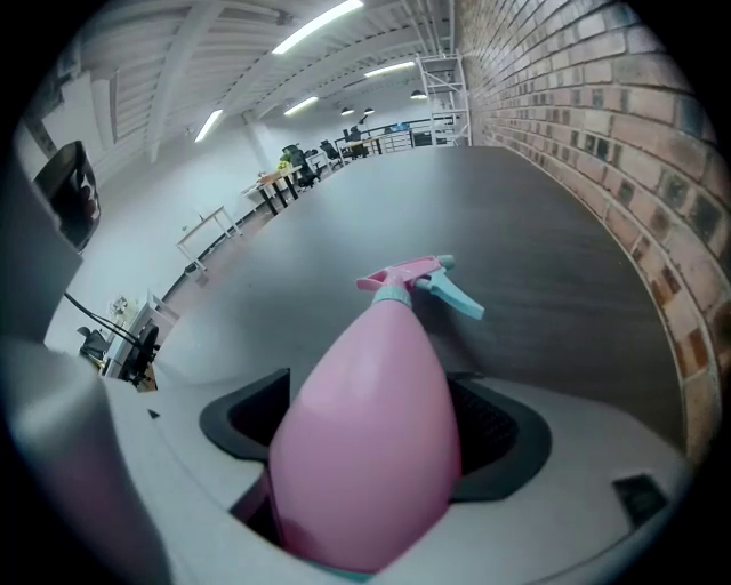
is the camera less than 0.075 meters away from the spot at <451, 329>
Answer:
No.
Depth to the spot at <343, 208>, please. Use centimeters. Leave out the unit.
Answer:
36.4
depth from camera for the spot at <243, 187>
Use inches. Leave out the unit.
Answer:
160.2
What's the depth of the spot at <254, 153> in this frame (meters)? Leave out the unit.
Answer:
3.853
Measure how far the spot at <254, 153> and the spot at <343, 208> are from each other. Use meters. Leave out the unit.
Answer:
6.204
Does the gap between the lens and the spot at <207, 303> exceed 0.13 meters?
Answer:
Yes.
